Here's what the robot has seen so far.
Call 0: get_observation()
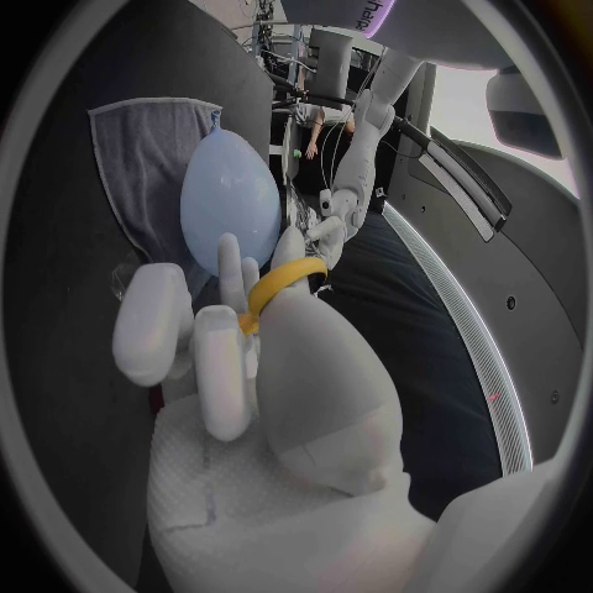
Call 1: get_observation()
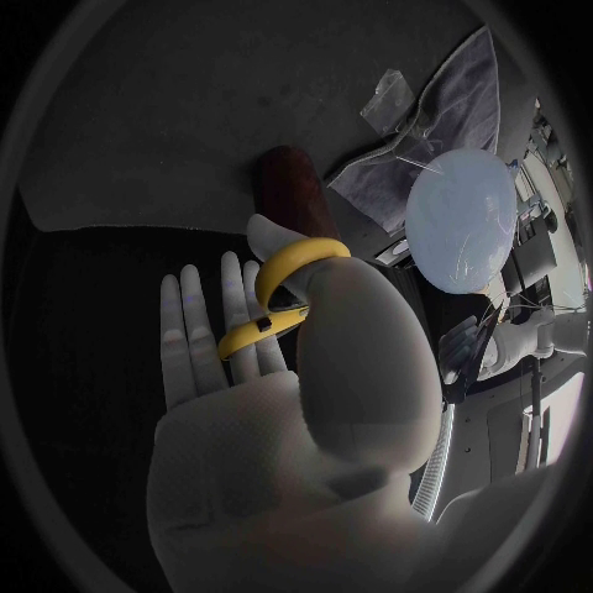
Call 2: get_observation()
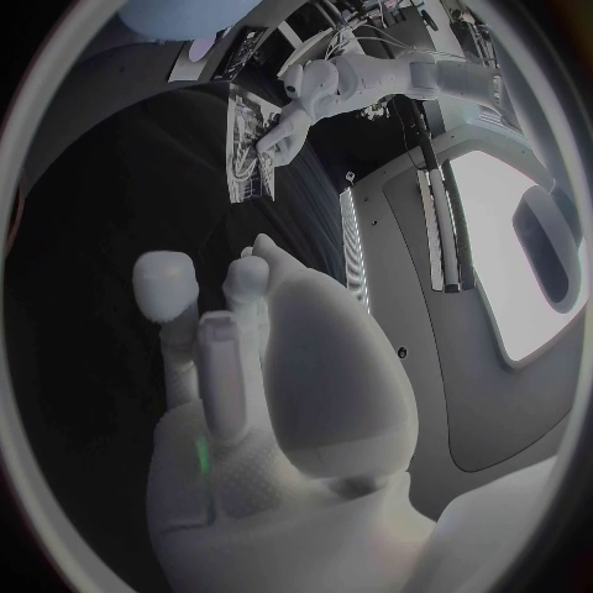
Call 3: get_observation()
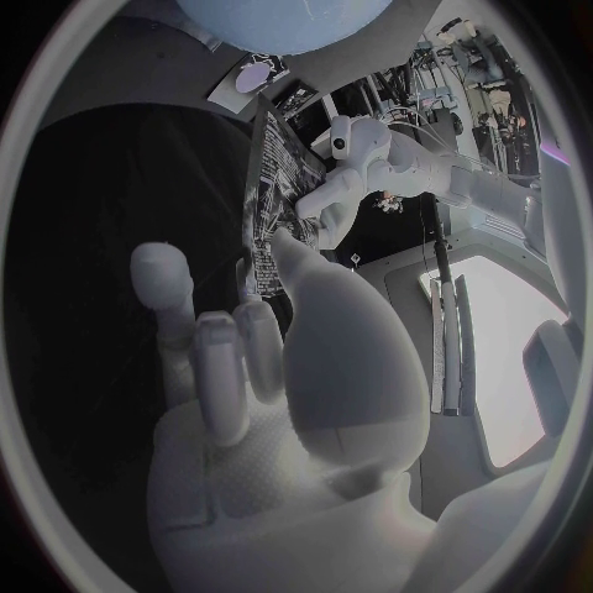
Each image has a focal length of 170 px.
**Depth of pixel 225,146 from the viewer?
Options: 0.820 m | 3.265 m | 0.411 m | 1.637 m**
0.820 m

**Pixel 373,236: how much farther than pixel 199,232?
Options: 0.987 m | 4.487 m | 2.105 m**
2.105 m

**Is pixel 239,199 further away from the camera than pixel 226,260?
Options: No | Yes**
Yes

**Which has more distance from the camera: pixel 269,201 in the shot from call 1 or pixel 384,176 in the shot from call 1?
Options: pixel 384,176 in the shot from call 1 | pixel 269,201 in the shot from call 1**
pixel 384,176 in the shot from call 1

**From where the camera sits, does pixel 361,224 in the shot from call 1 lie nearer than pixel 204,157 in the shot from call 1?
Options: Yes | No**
No

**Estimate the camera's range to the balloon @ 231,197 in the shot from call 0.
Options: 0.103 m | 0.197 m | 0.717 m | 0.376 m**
0.197 m

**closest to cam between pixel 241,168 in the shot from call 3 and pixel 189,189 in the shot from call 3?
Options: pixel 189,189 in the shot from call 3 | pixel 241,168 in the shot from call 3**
pixel 189,189 in the shot from call 3

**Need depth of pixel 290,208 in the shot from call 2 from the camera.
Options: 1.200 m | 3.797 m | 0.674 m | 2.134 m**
1.200 m

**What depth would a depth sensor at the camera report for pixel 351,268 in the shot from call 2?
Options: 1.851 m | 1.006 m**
1.851 m

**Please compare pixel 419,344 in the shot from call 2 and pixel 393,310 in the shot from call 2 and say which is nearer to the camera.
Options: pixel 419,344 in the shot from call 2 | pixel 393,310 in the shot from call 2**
pixel 419,344 in the shot from call 2

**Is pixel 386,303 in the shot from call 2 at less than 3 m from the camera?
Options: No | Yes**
Yes

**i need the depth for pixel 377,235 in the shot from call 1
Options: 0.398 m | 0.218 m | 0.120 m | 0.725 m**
0.398 m

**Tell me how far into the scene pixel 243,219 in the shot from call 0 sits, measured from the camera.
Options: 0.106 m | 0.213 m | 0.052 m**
0.213 m

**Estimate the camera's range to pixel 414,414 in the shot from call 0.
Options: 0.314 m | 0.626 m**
0.626 m

